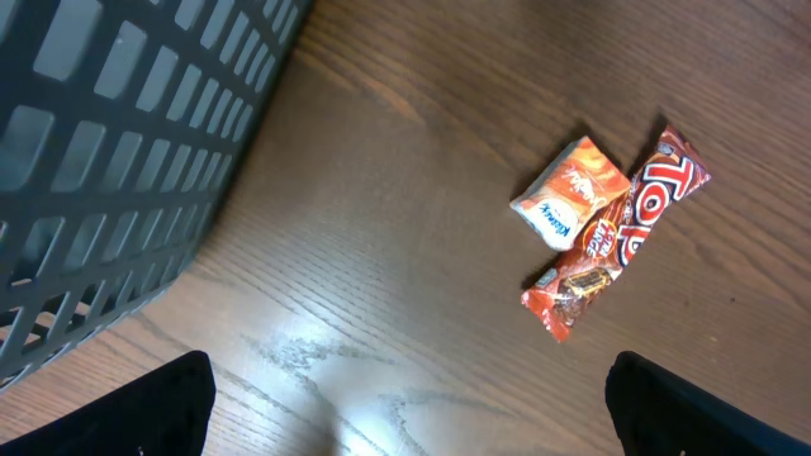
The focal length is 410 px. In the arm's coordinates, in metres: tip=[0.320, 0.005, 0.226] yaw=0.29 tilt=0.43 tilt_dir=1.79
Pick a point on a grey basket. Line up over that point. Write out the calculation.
Grey basket: pixel (140, 76)
Where the gripper would land: (396, 262)
Gap right in the picture ~ -0.097 m
Gap up in the picture ~ 0.087 m
Picture right, in the arm's axes = (cos(yaw), sin(yaw)) = (cos(0.29), sin(0.29)) = (0.958, 0.286)
Picture up, in the arm's axes = (-sin(yaw), cos(yaw)) = (-0.286, 0.958)
Move = gap right * picture right + gap up * picture up = -0.097 * (0.958, 0.286) + 0.087 * (-0.286, 0.958) = (-0.118, 0.056) m
Goal = tip + move = (0.320, 0.005) + (-0.118, 0.056) = (0.202, 0.061) m
Length of the move = sqrt((-0.118)**2 + 0.056**2) = 0.131 m
Lined up before moving (within 0.02 m)? 0.131 >= 0.02, so no
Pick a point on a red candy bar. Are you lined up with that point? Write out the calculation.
Red candy bar: pixel (589, 266)
Where the gripper would land: (396, 262)
Gap right in the picture ~ 0.146 m
Gap up in the picture ~ -0.001 m
Picture right, in the arm's axes = (cos(yaw), sin(yaw)) = (cos(0.29), sin(0.29)) = (0.958, 0.286)
Picture up, in the arm's axes = (-sin(yaw), cos(yaw)) = (-0.286, 0.958)
Move = gap right * picture right + gap up * picture up = 0.146 * (0.958, 0.286) + (-0.001) * (-0.286, 0.958) = (0.140, 0.041) m
Goal = tip + move = (0.320, 0.005) + (0.140, 0.041) = (0.460, 0.046) m
Length of the move = sqrt(0.140**2 + 0.041**2) = 0.146 m
Lined up (within 0.02 m)? 0.146 >= 0.02, so no
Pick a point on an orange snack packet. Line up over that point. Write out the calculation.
Orange snack packet: pixel (581, 183)
Where the gripper would land: (396, 262)
Gap right in the picture ~ 0.132 m
Gap up in the picture ~ 0.062 m
Picture right, in the arm's axes = (cos(yaw), sin(yaw)) = (cos(0.29), sin(0.29)) = (0.958, 0.286)
Picture up, in the arm's axes = (-sin(yaw), cos(yaw)) = (-0.286, 0.958)
Move = gap right * picture right + gap up * picture up = 0.132 * (0.958, 0.286) + 0.062 * (-0.286, 0.958) = (0.109, 0.097) m
Goal = tip + move = (0.320, 0.005) + (0.109, 0.097) = (0.429, 0.102) m
Length of the move = sqrt(0.109**2 + 0.097**2) = 0.146 m
Lined up before moving (within 0.02 m)? 0.146 >= 0.02, so no
